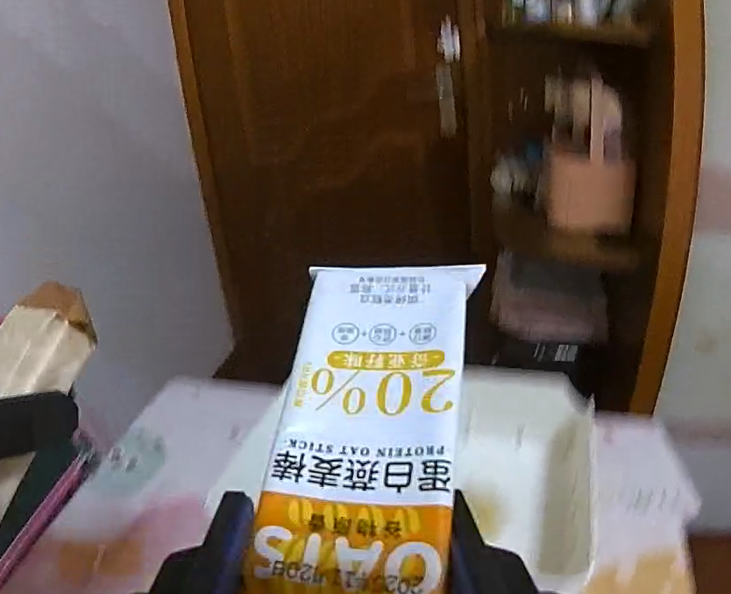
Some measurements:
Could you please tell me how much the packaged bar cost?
Sorry, the photo can't tell me.
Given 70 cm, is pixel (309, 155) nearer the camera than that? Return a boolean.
false
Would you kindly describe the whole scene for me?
A gripper is holding a white and orange packaged oat bar upside down above a table with a patterned, light-coloured surface. A pale tray sits on the table behind the bar. In the background there are a brown wooden door, open shelves with various items and a light-coloured wall.
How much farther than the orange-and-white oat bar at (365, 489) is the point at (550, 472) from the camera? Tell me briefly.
Roughly 41.6 cm farther from the camera.
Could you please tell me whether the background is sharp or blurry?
It's somewhat blurry.
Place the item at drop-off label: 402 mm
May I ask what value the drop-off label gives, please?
The drop-off label gives 402 mm.
